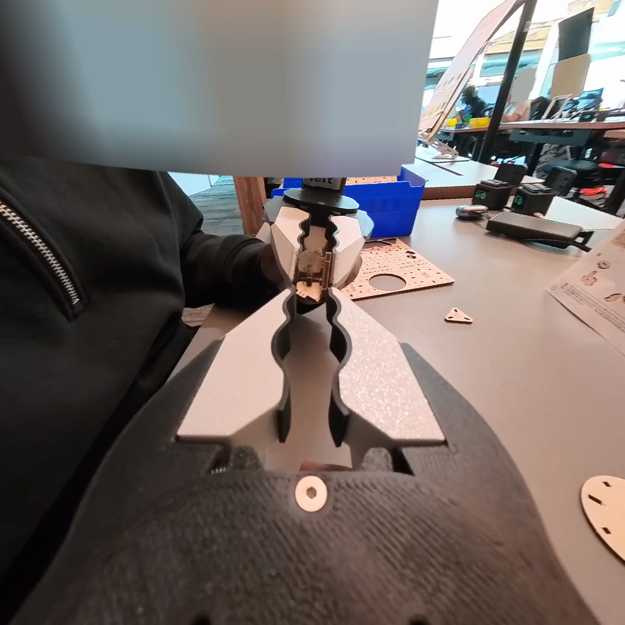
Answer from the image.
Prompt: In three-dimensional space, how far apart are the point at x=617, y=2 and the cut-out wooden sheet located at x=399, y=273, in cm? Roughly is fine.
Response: I get 690 centimeters.

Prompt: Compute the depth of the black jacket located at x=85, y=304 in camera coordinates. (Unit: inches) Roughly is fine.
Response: It's 8 inches away.

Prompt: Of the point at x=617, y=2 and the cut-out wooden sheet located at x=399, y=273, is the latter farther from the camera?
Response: no

